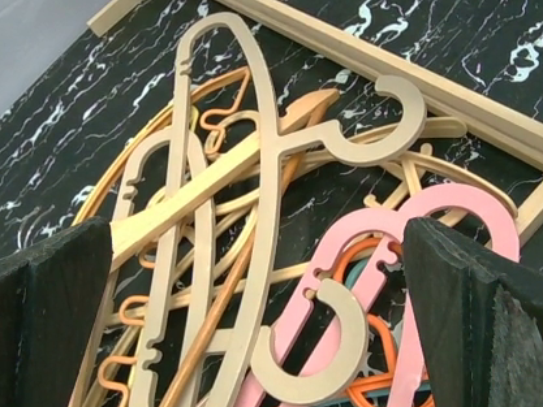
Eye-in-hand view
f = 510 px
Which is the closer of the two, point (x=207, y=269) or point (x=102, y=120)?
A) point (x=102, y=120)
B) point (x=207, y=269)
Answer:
B)
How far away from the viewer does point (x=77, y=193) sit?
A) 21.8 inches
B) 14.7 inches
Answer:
A)
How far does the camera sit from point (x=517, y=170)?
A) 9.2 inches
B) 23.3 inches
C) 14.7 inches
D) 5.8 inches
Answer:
C)
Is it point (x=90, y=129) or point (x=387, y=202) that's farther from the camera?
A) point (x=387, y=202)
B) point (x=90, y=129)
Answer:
B)
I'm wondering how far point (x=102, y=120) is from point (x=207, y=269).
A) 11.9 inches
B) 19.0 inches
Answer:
A)
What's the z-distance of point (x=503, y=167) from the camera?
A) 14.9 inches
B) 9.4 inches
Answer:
A)
